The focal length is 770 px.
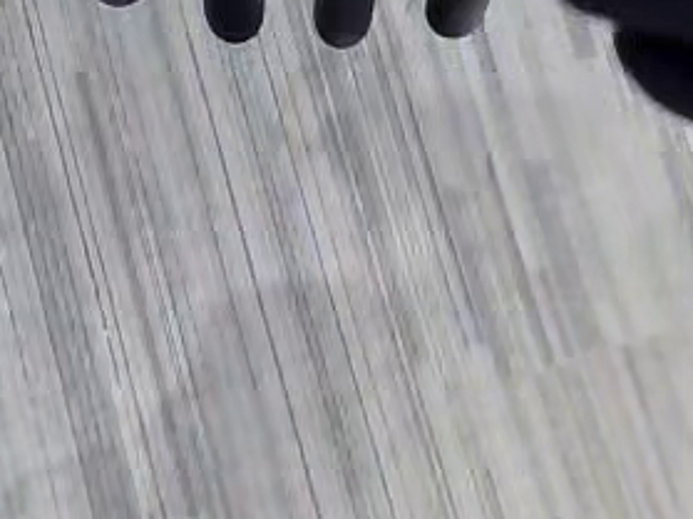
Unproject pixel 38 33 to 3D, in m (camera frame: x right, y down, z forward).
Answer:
(-0.273, -0.201, 0.667)

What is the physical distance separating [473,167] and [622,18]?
0.734 metres

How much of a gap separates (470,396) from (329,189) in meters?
0.239

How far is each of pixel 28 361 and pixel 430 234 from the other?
390 millimetres

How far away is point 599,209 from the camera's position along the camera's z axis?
86.5 cm

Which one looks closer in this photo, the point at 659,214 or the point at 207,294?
the point at 207,294

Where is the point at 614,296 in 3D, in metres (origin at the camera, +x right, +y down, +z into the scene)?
(0.283, 0.039, 0.842)

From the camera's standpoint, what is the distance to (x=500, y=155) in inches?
32.60

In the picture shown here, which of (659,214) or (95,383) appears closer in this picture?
(95,383)

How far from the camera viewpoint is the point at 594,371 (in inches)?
31.89

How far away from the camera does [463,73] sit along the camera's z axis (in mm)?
832

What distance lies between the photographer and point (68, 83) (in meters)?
0.668

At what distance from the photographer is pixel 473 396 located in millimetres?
751

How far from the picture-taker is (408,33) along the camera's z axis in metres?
0.815

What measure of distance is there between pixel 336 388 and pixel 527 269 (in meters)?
0.250

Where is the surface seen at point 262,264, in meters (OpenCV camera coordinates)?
(-0.077, 0.004, 0.697)

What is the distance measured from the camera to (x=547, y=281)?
815mm

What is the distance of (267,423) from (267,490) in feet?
0.179

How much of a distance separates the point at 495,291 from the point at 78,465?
1.393 ft

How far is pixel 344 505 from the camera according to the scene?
675 millimetres
